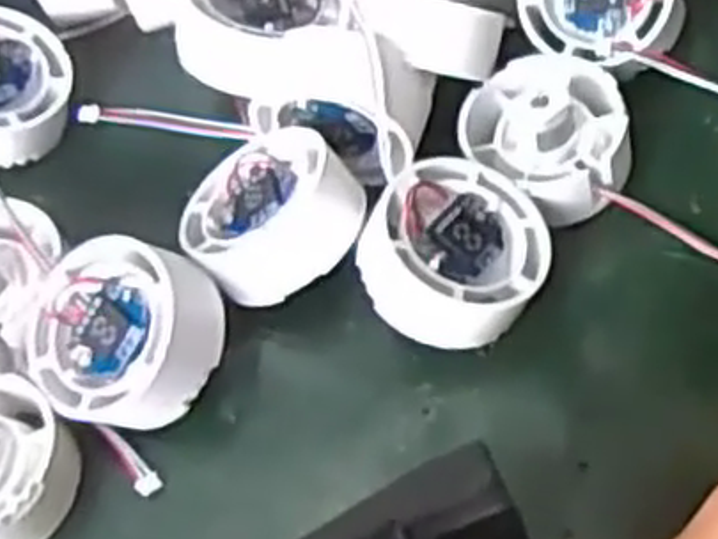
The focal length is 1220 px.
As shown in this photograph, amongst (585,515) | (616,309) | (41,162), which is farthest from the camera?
(41,162)

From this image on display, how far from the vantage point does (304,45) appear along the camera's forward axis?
1.295 feet

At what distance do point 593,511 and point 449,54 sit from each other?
0.154m

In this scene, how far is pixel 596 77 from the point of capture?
1.317 ft

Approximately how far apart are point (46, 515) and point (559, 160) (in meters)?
0.189

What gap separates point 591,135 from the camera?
1.283ft

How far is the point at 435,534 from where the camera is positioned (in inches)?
10.81

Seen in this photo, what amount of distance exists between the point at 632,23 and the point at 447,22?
0.206 ft

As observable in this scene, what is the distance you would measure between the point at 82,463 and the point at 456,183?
0.461 ft

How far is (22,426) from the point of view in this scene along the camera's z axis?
0.380 meters

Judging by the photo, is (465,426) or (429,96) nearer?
(465,426)

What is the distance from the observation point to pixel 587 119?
1.292 ft

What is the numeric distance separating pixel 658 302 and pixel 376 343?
90 millimetres

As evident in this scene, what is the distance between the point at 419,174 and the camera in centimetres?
37.1

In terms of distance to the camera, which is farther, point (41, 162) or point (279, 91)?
point (41, 162)

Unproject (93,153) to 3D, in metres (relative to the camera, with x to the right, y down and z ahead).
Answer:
(-0.095, -0.042, 0.462)

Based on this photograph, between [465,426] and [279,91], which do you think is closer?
[465,426]

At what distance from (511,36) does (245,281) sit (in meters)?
0.124

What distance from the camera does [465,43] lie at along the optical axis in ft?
1.299

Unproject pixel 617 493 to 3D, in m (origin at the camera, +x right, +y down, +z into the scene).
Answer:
(0.073, 0.064, 0.339)

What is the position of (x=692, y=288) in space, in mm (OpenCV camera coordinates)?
(103, 6, 368)

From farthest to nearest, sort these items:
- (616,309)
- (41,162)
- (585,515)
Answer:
1. (41,162)
2. (616,309)
3. (585,515)

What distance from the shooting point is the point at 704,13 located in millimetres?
446
